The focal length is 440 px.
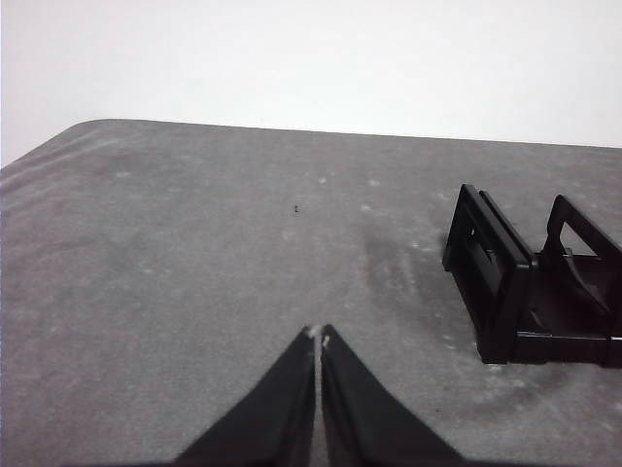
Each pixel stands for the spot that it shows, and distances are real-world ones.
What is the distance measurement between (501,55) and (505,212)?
29.3cm

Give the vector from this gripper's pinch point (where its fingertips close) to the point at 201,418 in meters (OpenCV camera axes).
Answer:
(-0.066, 0.073, 0.122)

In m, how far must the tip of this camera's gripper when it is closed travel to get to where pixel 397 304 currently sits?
0.23

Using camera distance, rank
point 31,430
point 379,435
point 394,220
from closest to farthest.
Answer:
point 379,435 < point 31,430 < point 394,220

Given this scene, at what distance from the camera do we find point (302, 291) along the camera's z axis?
1.148ft

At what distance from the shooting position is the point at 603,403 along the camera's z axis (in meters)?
0.27

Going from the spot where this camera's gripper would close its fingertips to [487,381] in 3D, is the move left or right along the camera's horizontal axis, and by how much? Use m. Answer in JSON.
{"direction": "right", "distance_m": 0.106}

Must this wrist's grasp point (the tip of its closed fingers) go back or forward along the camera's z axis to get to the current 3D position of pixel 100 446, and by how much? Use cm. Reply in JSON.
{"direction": "forward", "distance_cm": 10.5}

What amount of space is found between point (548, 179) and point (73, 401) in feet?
1.91

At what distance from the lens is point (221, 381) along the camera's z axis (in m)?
0.27

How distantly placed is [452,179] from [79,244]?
433mm

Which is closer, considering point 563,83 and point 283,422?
point 283,422

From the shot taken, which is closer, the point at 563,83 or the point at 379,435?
the point at 379,435

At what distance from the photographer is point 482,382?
0.28 m

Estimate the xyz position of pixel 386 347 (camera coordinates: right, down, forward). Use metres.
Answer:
(0.046, 0.078, 0.301)

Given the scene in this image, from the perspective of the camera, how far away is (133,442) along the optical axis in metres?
0.23

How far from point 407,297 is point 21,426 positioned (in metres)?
0.26

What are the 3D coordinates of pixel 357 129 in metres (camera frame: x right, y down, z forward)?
(0.063, -0.168, 0.714)

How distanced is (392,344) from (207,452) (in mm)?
247

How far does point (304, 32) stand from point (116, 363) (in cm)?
53.4

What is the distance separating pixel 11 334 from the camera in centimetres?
29.3

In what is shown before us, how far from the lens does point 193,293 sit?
34.0cm

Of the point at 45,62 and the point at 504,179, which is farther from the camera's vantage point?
the point at 45,62

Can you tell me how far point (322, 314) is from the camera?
1.071ft

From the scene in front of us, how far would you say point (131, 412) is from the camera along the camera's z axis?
24.6 centimetres

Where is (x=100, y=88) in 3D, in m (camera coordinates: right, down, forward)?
(-0.339, -0.227, 0.690)

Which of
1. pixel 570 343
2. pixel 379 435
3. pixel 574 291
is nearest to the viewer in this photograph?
pixel 379 435
